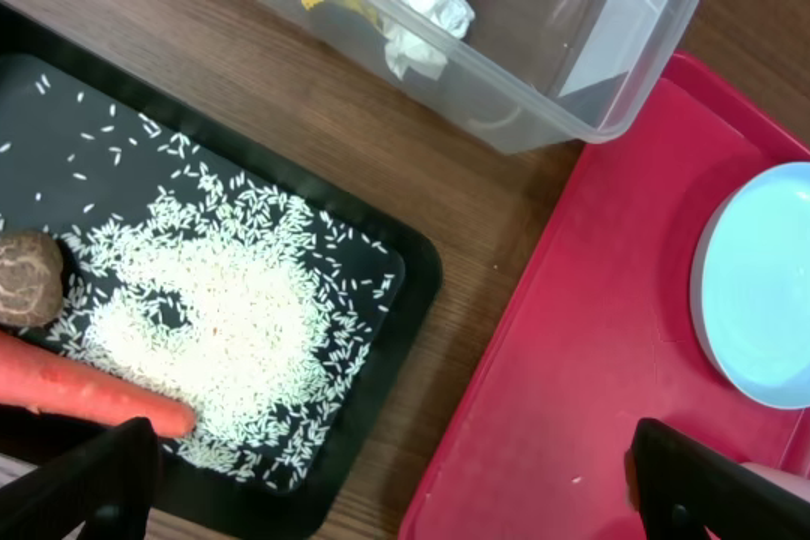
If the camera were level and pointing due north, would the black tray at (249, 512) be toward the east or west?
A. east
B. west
B
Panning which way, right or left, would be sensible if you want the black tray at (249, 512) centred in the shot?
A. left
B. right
A
